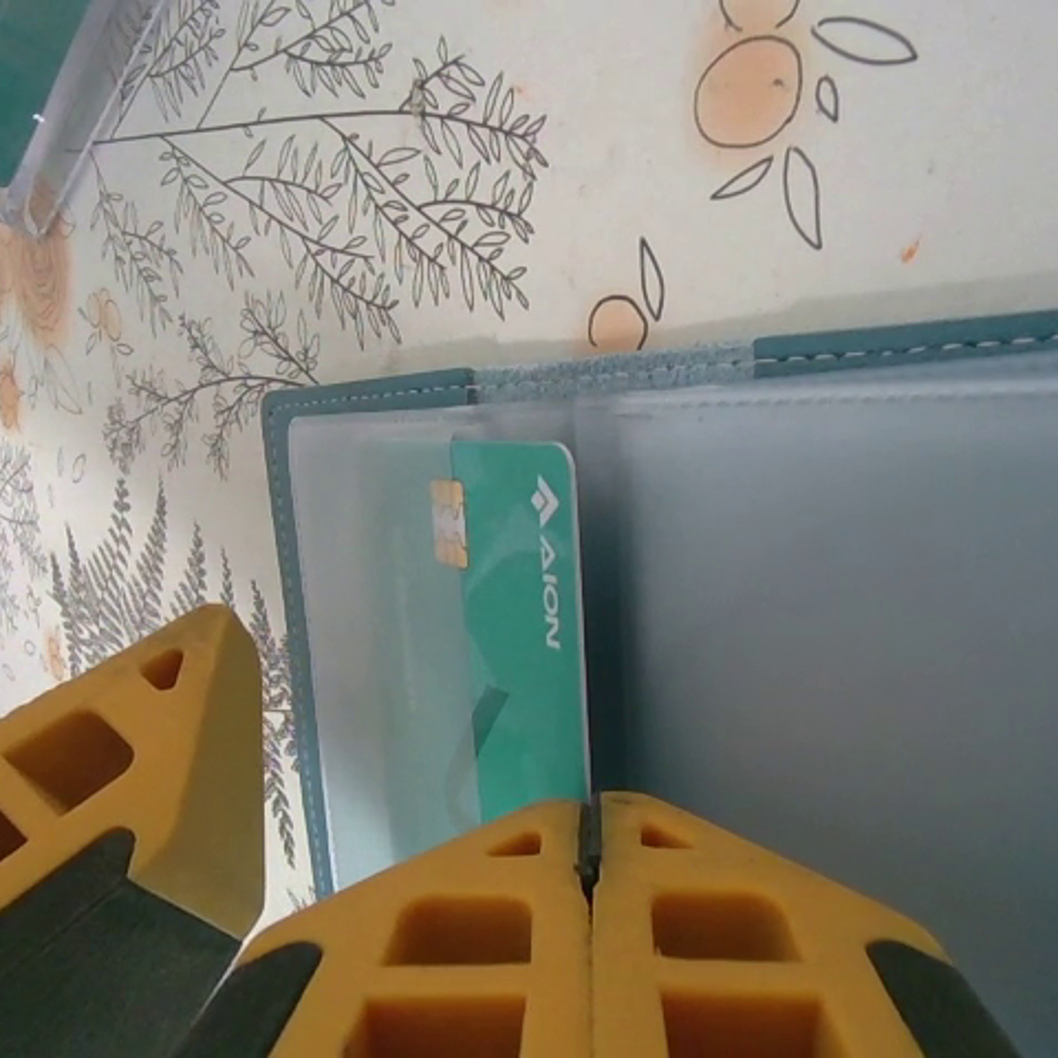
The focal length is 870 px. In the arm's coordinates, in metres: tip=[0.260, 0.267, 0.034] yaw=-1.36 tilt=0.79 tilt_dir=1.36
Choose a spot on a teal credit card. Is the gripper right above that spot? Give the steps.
Teal credit card: pixel (516, 642)
Going straight down, the gripper lands at: (678, 793)
Gap right in the image ≈ -0.018 m
Gap up in the image ≈ 0.018 m
Image right, in the arm's axes = (cos(yaw), sin(yaw)) = (cos(-1.36), sin(-1.36)) = (0.209, -0.978)
Image up, in the arm's axes = (-sin(yaw), cos(yaw)) = (0.978, 0.209)
Move = gap right × image right + gap up × image up = -0.018 × (0.209, -0.978) + 0.018 × (0.978, 0.209) = (0.014, 0.021) m
Goal = tip + move = (0.260, 0.267) + (0.014, 0.021) = (0.274, 0.288) m
Distance to move = √(0.014² + 0.021²) = 0.025 m
Lined up (within 0.02 m)? 0.025 ≥ 0.02, so no
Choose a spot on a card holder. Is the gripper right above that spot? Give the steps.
Card holder: pixel (915, 642)
Going straight down, the gripper lands at: (678, 793)
Gap right in the image ≈ 0.028 m
Gap up in the image ≈ 0.025 m
Image right, in the arm's axes = (cos(yaw), sin(yaw)) = (cos(-1.36), sin(-1.36)) = (0.209, -0.978)
Image up, in the arm's axes = (-sin(yaw), cos(yaw)) = (0.978, 0.209)
Move = gap right × image right + gap up × image up = 0.028 × (0.209, -0.978) + 0.025 × (0.978, 0.209) = (0.030, -0.022) m
Goal = tip + move = (0.260, 0.267) + (0.030, -0.022) = (0.290, 0.245) m
Distance to move = √(0.030² + (-0.022)²) = 0.037 m
Lined up (within 0.02 m)? 0.037 ≥ 0.02, so no
